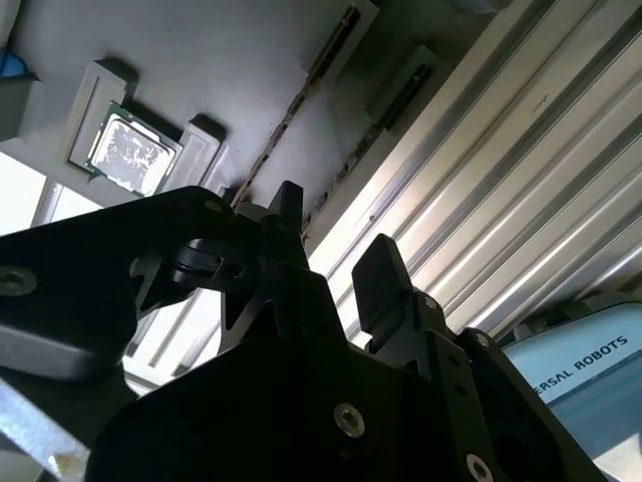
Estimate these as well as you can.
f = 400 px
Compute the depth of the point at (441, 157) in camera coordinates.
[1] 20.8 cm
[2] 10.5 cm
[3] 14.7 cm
1
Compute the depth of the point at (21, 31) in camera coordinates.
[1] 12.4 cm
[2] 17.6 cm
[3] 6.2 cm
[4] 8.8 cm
2
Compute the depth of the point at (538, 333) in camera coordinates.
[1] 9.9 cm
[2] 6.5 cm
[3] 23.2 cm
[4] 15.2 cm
3
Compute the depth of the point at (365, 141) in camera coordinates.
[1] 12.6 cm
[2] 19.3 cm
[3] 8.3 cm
2
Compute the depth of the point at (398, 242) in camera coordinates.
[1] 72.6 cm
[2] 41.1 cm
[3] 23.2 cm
3
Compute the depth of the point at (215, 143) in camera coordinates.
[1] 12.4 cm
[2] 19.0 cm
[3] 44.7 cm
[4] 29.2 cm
2
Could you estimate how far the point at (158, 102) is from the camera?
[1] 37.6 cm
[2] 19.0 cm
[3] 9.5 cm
2
